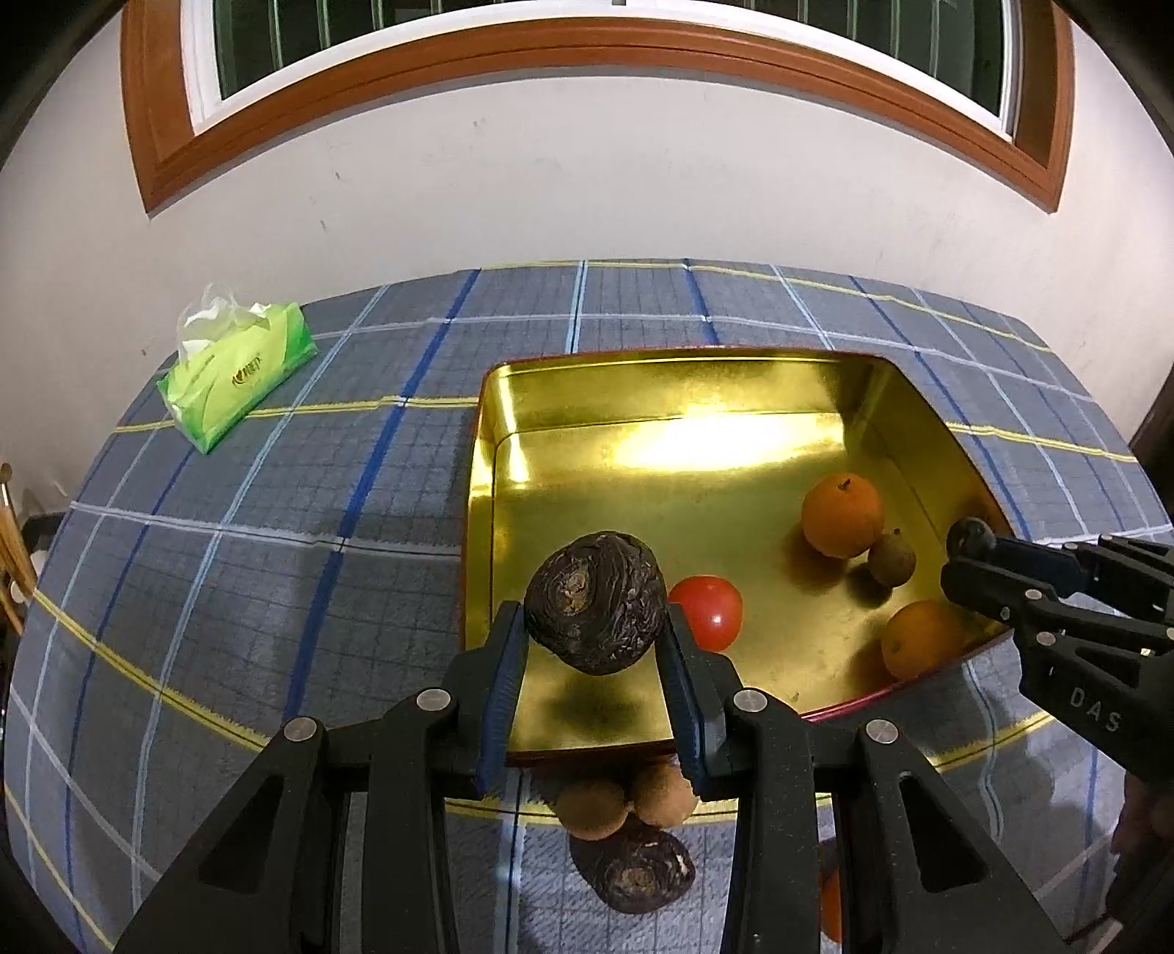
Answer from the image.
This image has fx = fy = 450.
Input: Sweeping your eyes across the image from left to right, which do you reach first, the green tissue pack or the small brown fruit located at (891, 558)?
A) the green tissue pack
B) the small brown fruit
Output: A) the green tissue pack
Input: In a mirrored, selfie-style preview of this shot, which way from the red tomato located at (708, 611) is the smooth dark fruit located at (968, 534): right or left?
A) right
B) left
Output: B) left
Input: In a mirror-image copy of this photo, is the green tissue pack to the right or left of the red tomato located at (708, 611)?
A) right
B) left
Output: A) right
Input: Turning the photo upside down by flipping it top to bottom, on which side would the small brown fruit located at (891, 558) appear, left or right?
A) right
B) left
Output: A) right
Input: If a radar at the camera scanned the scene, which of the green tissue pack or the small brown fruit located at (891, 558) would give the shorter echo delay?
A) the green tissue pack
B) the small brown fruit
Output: B) the small brown fruit
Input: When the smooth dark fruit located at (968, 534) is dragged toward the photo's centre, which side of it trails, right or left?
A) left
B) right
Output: B) right
